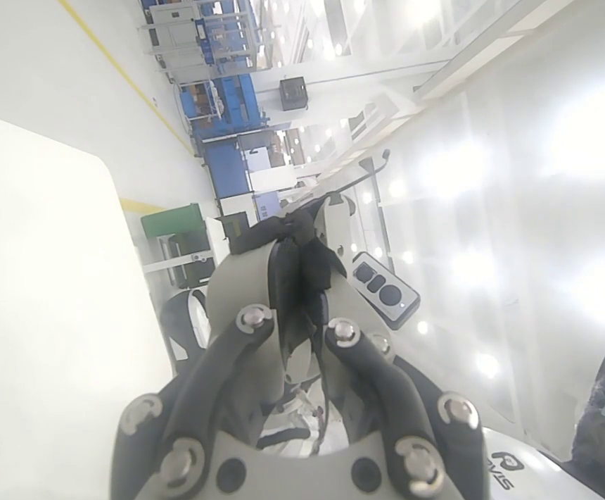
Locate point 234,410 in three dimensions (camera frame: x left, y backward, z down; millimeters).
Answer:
(17, -80, 41)

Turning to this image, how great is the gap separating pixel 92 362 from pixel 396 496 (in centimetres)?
61.0

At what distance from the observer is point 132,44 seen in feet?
12.058

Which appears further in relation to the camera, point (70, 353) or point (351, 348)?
point (70, 353)

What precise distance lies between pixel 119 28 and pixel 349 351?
4.419 meters

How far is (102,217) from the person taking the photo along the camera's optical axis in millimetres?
675

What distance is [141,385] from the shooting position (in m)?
0.662

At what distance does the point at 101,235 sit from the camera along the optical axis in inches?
25.97

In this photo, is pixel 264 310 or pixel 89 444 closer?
pixel 264 310

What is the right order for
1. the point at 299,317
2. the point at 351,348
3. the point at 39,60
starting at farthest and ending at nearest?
1. the point at 39,60
2. the point at 299,317
3. the point at 351,348

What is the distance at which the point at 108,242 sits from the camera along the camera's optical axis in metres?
0.680

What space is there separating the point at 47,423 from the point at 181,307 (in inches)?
92.99

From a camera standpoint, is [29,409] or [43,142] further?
[43,142]

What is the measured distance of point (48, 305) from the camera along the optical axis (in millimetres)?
463

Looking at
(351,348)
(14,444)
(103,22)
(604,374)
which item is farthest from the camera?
(103,22)

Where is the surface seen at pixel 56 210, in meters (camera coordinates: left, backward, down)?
(0.413, -0.535, -0.065)

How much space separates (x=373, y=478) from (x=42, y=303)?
21.65 inches

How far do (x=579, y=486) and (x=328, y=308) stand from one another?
0.523 m

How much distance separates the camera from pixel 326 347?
91 millimetres

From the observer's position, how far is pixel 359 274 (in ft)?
0.876

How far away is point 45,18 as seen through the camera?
76.92 inches

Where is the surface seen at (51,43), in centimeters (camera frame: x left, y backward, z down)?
(153.4, -195.2, -126.2)

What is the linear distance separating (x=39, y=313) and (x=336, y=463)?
20.94 inches
